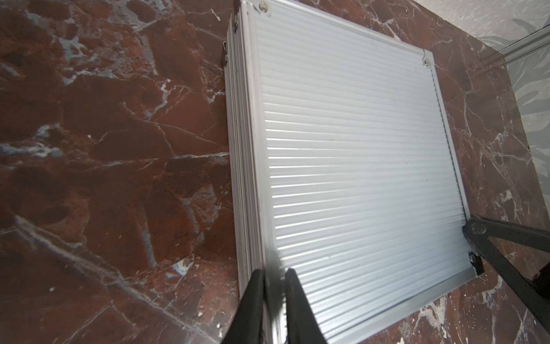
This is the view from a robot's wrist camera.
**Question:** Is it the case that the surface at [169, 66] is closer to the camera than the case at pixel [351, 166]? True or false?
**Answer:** false

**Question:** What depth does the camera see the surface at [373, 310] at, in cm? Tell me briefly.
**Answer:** The range from the camera to the surface at [373, 310] is 11.6 centimeters.

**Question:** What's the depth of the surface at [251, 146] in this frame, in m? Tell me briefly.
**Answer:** From the lens, the surface at [251, 146] is about 0.103 meters away.

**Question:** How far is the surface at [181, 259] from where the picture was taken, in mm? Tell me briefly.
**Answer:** In camera coordinates, the surface at [181, 259] has a depth of 134 millimeters.

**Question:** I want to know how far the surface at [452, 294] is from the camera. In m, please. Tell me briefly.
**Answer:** The surface at [452, 294] has a depth from the camera of 0.246 meters.

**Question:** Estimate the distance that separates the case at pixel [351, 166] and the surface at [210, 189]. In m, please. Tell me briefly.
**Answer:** From the case at pixel [351, 166] to the surface at [210, 189] it is 0.104 meters.

